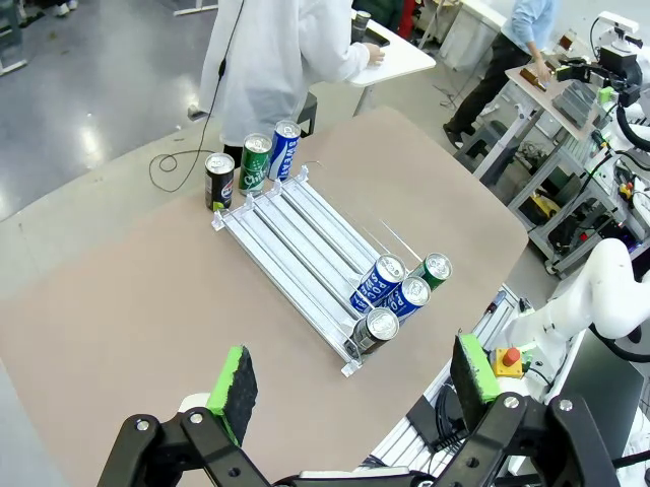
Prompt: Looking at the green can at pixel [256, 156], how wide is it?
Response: My estimate is 4.9 centimetres.

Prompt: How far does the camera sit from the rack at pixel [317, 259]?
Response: Somewhere near 70.6 centimetres.

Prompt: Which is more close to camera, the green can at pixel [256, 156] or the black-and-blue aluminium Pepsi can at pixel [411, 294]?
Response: the black-and-blue aluminium Pepsi can

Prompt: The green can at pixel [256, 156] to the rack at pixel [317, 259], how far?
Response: Straight line: 22.5 centimetres.

